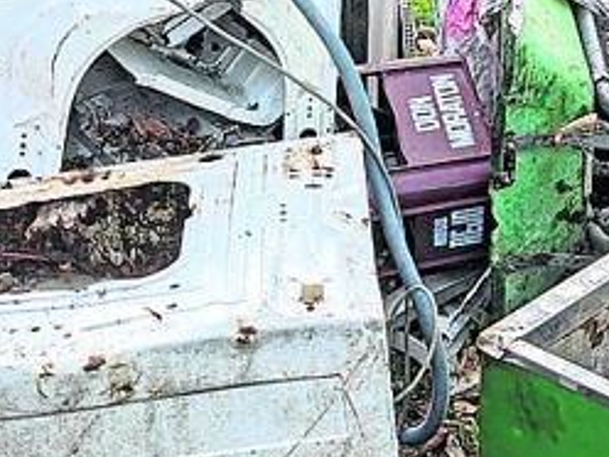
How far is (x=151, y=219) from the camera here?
2.74m

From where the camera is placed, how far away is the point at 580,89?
3.76 metres

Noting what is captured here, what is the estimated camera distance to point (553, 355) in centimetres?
253

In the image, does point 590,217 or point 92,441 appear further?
point 590,217

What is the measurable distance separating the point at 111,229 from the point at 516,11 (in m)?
1.43

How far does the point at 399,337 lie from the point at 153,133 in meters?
0.75

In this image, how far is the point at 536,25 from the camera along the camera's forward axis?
12.3 feet

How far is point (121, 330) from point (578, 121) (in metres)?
1.83

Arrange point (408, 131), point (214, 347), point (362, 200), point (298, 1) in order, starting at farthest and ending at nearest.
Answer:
point (408, 131), point (298, 1), point (362, 200), point (214, 347)

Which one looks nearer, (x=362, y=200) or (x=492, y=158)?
(x=362, y=200)

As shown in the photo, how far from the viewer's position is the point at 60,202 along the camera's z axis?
9.09 feet

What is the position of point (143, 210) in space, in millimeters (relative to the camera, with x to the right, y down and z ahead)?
(-294, -35, 2750)

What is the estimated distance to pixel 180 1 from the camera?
10.5ft

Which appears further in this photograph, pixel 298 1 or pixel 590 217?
pixel 590 217

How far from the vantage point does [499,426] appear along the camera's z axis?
2507 millimetres

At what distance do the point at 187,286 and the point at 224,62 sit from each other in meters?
1.23

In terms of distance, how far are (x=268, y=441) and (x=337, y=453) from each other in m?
0.10

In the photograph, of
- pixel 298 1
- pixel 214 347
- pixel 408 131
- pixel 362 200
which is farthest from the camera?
pixel 408 131

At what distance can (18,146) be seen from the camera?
330 cm

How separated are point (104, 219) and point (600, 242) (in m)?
1.50

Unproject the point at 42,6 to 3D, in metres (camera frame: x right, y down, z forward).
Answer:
(-0.56, -0.48, 3.20)

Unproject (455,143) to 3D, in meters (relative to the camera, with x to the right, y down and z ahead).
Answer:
(0.38, -0.21, 3.70)

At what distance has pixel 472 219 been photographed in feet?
12.1
